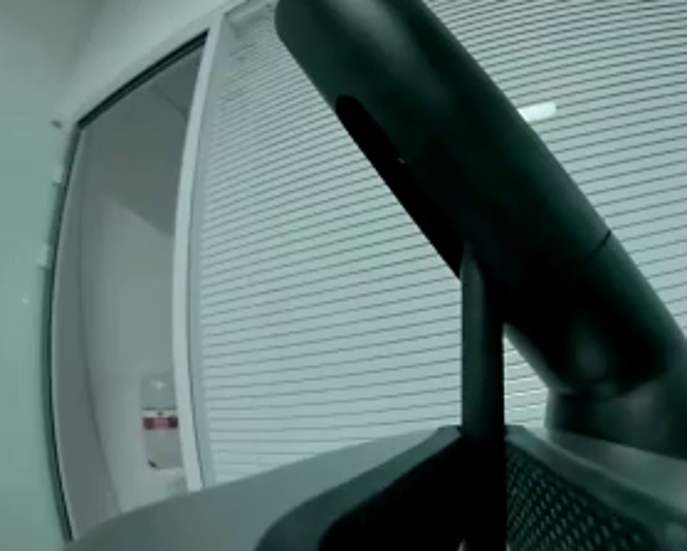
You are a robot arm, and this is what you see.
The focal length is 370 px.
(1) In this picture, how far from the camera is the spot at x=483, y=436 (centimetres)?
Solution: around 9.7 cm
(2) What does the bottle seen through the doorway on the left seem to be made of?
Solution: Plastic
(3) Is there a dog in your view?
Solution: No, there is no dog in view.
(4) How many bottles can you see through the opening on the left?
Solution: One
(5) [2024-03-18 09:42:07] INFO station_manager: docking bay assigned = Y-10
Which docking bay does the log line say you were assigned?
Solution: Docking bay Y-10
